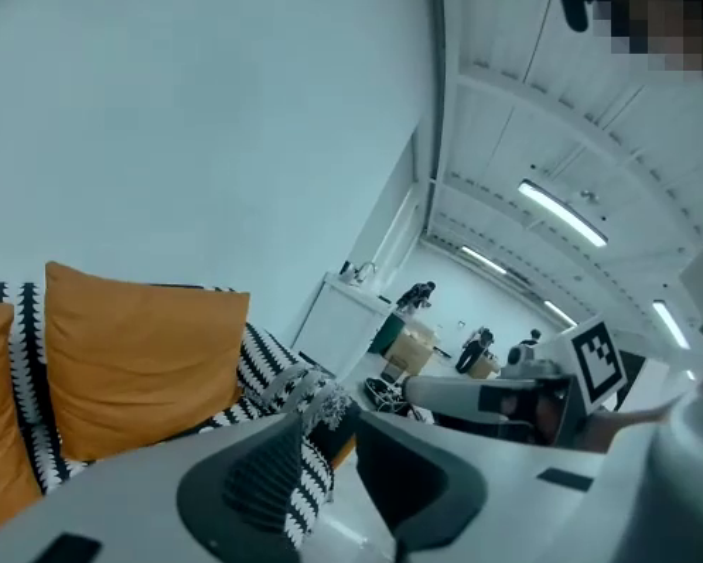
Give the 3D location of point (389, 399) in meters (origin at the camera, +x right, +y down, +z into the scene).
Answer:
(0.340, 0.984, 1.616)

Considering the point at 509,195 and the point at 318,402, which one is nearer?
the point at 318,402

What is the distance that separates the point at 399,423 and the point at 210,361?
558 mm

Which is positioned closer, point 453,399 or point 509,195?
point 453,399

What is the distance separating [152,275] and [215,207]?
0.272 m

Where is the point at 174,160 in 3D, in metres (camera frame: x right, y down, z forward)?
(-0.414, -0.313, 0.391)

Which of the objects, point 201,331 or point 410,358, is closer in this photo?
point 201,331

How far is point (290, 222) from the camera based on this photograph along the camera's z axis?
923 millimetres

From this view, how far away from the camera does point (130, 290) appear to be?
0.957 ft

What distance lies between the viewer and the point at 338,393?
1.955 ft

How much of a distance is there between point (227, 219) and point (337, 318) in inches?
40.48

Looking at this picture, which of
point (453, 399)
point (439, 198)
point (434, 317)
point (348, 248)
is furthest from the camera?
point (434, 317)

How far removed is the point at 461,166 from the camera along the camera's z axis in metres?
2.821

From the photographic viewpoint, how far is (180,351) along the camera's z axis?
0.376 metres

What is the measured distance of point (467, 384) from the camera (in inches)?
5.21

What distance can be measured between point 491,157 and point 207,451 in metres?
3.319

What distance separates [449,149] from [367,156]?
185.4 cm

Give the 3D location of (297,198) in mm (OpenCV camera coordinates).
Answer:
(-226, -364, 892)

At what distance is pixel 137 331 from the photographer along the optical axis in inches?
11.25

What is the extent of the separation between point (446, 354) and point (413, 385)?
6.264 m

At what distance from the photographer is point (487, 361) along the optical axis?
4613 millimetres

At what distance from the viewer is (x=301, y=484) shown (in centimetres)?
41.0

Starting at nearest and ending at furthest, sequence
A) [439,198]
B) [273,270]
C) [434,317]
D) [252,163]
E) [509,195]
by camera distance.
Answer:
[252,163], [273,270], [509,195], [439,198], [434,317]
